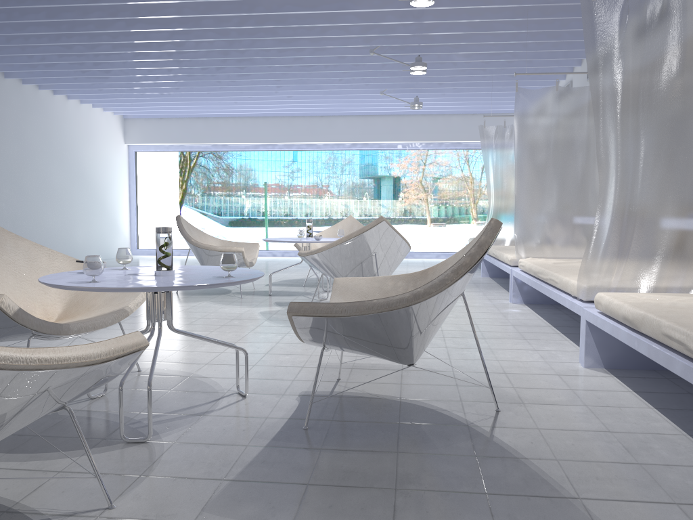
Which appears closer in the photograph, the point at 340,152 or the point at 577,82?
the point at 577,82

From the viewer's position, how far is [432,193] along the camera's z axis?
12.0 m

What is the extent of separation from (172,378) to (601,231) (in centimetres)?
224

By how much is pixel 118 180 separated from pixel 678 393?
386 inches

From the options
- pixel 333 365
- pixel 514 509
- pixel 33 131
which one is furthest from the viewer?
pixel 33 131

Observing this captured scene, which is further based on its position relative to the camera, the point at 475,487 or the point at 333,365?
the point at 333,365

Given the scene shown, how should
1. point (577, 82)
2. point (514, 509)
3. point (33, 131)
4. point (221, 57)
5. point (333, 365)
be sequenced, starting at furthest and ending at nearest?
point (33, 131) > point (577, 82) > point (221, 57) > point (333, 365) > point (514, 509)

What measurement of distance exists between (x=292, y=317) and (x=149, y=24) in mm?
4498

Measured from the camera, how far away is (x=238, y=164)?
12.3 metres

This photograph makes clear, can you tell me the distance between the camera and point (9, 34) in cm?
568

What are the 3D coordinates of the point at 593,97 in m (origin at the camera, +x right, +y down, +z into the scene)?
(1.24, -0.82, 3.03)

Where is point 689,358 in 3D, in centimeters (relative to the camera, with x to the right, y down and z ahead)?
(113, 32, 198)

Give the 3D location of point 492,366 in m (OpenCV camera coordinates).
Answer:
(0.74, 0.54, 3.05)

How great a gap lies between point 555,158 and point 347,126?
5613mm

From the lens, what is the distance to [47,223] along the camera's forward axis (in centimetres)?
846

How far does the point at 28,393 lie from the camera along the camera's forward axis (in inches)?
49.4

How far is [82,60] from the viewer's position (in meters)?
6.69

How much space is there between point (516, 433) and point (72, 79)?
765cm

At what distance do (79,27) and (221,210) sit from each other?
6958 millimetres

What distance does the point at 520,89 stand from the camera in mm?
5142

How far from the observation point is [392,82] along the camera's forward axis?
25.4 ft

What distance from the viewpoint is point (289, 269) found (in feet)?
27.5

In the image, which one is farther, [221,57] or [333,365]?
[221,57]
